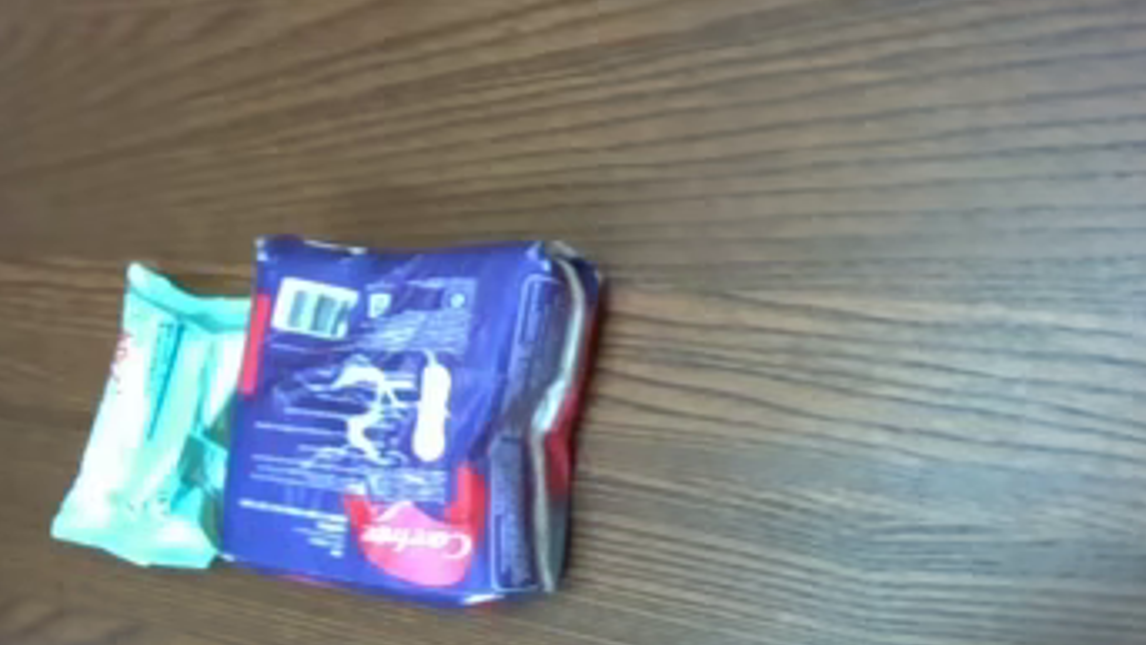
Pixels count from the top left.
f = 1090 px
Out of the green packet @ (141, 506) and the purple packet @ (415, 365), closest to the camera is the purple packet.
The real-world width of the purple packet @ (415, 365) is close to 12.4 centimeters.
